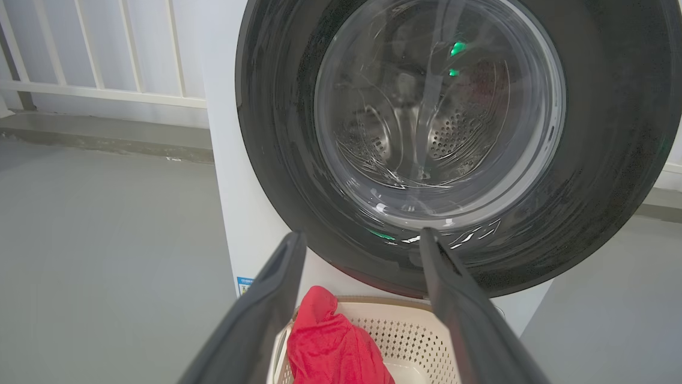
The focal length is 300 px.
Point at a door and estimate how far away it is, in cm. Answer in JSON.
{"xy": [589, 126], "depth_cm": 33.4}
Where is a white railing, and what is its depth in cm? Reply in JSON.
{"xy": [108, 94], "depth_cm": 110.2}
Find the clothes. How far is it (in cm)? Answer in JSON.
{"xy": [337, 361], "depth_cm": 41.2}
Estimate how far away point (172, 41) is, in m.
1.032
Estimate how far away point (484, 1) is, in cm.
32.6
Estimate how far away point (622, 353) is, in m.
0.618
